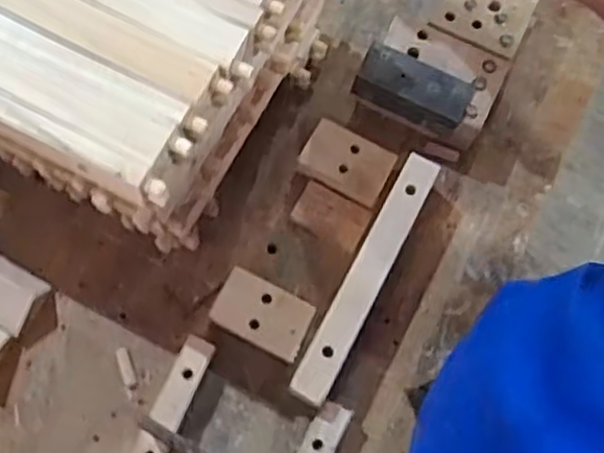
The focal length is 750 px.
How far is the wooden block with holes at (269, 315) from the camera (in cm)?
63.3
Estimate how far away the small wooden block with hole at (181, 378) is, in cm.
61.6
